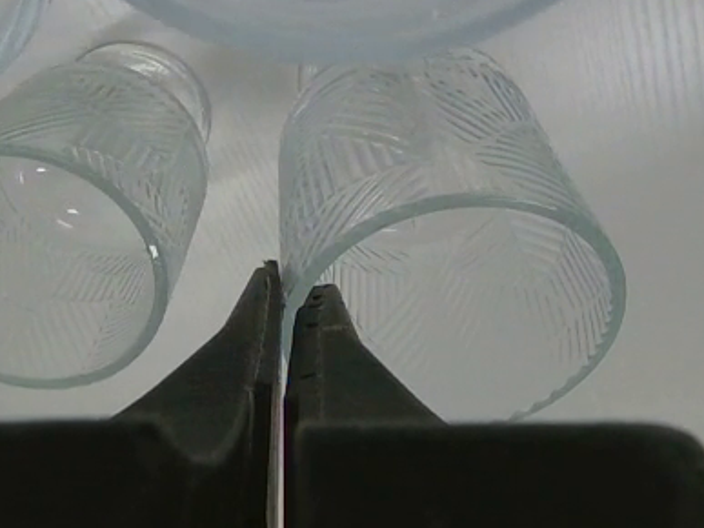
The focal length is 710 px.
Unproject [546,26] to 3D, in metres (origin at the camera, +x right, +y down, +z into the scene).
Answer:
(0.071, -0.086, 0.253)

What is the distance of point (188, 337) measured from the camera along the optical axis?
0.317 metres

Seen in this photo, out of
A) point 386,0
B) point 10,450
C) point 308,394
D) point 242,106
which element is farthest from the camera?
point 242,106

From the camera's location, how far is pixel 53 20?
9.61 inches

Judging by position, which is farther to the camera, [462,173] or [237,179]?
[237,179]

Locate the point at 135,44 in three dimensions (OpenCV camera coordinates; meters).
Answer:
(-0.078, -0.079, 0.249)

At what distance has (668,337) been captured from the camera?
0.329m

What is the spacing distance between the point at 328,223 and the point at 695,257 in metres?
0.232

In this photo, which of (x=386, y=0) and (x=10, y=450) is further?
(x=386, y=0)

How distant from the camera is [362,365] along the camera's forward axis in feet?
0.314

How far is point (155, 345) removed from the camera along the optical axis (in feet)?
1.049

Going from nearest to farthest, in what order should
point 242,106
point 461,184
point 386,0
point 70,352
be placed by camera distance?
point 461,184 < point 70,352 < point 386,0 < point 242,106

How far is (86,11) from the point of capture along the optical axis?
9.57 inches

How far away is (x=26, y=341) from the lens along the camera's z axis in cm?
18.7

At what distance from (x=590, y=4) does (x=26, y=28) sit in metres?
0.202

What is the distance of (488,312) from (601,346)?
2.7 centimetres

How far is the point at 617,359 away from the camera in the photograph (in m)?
0.334

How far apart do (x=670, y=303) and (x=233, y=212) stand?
19.6 centimetres

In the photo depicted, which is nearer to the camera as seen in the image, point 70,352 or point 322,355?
point 322,355

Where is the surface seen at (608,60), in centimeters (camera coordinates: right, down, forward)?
(9.5, -7.5, 26.0)

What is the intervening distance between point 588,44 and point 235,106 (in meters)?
0.133

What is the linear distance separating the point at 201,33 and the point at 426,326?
13.5 cm

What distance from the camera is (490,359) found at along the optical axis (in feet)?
0.540
